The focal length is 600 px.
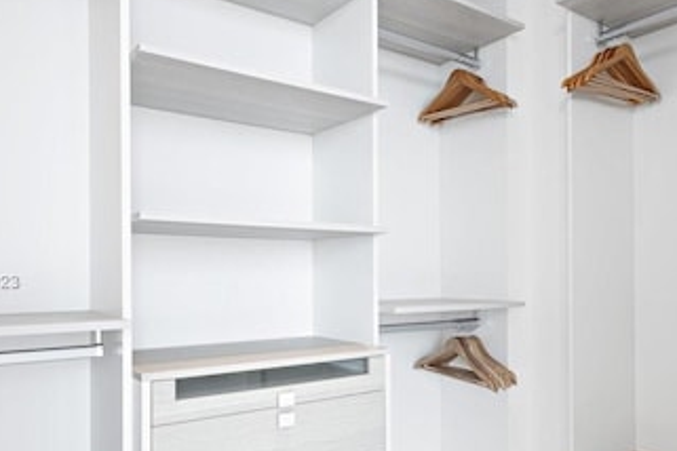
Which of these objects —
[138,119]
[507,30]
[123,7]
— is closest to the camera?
[123,7]

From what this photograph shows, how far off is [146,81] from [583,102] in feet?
4.87

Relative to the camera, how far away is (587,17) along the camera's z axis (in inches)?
90.5

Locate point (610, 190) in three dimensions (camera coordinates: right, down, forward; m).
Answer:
(1.07, -0.14, 2.26)

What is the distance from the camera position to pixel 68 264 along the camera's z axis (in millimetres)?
1914

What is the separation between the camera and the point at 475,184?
101 inches

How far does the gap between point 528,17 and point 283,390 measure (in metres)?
1.79

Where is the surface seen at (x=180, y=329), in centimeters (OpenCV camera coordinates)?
(-51, 35, 206)

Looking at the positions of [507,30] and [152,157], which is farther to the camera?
[507,30]

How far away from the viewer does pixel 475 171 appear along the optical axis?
8.41 ft

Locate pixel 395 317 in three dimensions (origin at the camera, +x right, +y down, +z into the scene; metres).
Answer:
(0.23, 0.37, 2.36)

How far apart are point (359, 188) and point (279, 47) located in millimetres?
629

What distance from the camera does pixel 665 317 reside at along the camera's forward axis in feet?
7.17

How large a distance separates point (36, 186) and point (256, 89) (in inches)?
27.1

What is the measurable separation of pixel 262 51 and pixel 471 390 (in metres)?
1.58

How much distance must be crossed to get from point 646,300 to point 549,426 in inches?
25.3

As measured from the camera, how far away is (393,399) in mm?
2503

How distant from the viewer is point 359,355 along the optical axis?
188 cm

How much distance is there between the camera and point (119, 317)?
159 centimetres

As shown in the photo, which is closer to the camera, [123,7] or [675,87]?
[123,7]

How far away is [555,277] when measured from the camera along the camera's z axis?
2.25m

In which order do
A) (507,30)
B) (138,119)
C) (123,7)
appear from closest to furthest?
(123,7)
(138,119)
(507,30)
